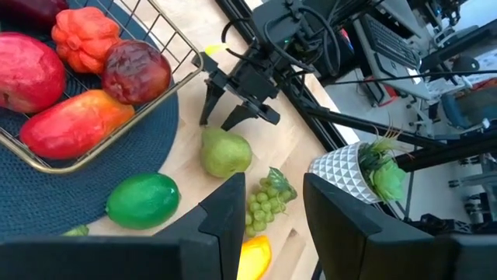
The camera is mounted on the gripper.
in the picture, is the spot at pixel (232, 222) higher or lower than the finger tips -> lower
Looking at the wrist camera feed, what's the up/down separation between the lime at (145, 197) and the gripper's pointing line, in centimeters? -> down by 10.1 cm
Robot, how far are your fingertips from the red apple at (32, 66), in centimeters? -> 28.1 cm
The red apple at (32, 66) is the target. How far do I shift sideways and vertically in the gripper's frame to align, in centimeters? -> left by 22.7 cm; up by 4.2 cm
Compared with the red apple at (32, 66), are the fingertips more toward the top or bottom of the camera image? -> bottom
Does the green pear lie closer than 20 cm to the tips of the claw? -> no
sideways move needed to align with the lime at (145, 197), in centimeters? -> left by 13.1 cm
